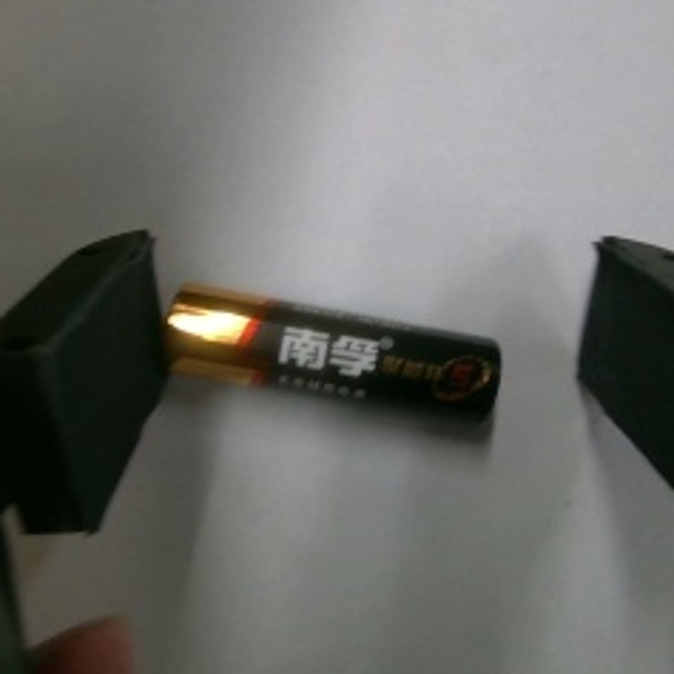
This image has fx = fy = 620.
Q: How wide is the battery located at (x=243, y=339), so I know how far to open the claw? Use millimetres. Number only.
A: 12
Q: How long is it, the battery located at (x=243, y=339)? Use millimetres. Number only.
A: 49
